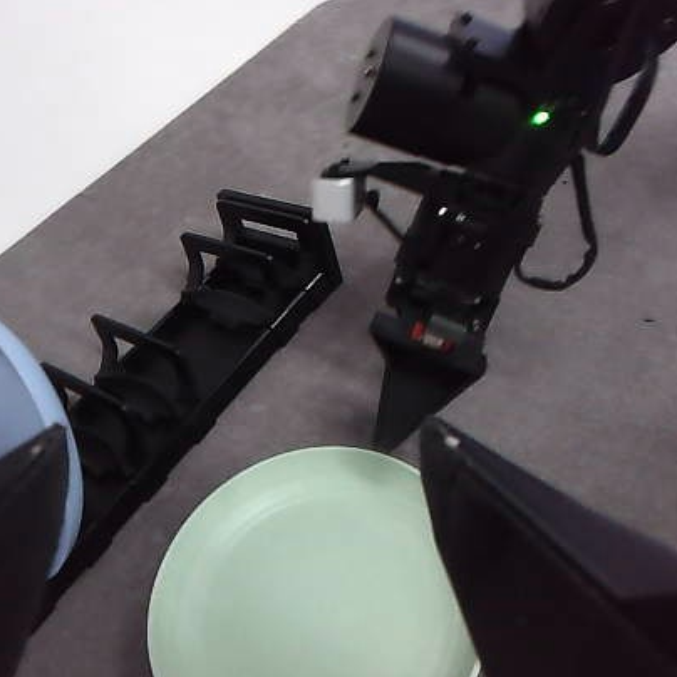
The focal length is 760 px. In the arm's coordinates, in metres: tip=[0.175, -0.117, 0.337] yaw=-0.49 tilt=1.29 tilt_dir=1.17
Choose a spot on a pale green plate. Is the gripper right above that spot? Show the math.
Pale green plate: pixel (309, 577)
Going straight down, the gripper lands: below the image
Error right in the image ≈ -0.061 m
Error up in the image ≈ 0.176 m
Image right, in the arm's axes = (cos(yaw), sin(yaw)) = (cos(-0.49), sin(-0.49)) = (0.882, -0.471)
Image up, in the arm's axes = (-sin(yaw), cos(yaw)) = (0.471, 0.882)
Move = error right × image right + error up × image up = -0.061 × (0.882, -0.471) + 0.176 × (0.471, 0.882) = (0.029, 0.184) m
Goal = tip + move = (0.175, -0.117) + (0.029, 0.184) = (0.204, 0.067) m
Length of the move = √(0.029² + 0.184²) = 0.186 m
Lined up (within 0.02 m)? 0.186 ≥ 0.02, so no
